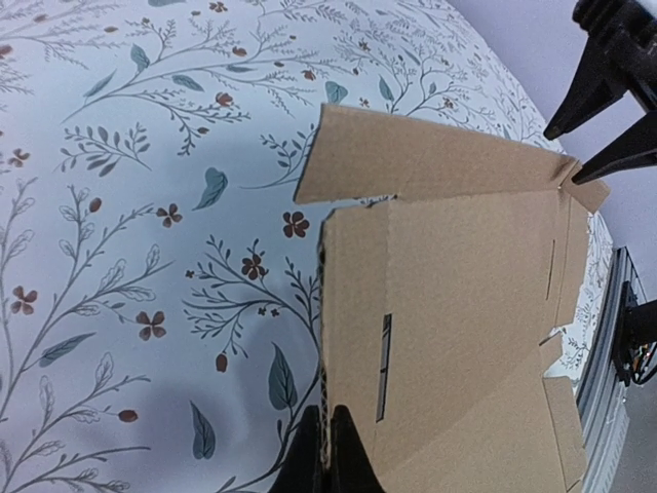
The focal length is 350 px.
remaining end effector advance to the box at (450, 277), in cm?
around 6.5 centimeters
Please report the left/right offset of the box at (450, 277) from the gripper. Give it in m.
0.054 meters right
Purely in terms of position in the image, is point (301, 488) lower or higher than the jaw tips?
lower
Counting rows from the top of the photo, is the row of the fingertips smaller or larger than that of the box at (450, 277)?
larger
